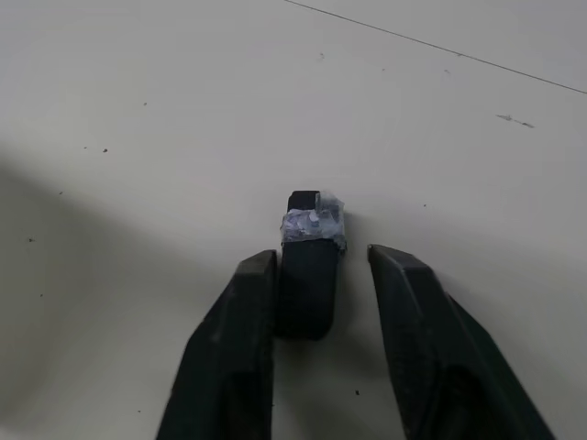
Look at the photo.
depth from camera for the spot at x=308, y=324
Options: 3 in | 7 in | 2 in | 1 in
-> 3 in
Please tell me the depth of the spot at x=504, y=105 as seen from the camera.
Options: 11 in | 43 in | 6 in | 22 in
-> 6 in
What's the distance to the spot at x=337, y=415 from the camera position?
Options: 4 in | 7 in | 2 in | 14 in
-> 4 in
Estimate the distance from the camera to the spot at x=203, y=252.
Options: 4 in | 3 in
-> 4 in
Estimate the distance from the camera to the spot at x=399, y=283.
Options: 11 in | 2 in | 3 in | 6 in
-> 3 in
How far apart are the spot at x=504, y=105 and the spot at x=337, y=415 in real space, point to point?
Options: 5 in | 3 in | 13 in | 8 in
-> 5 in
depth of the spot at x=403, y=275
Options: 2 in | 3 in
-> 3 in
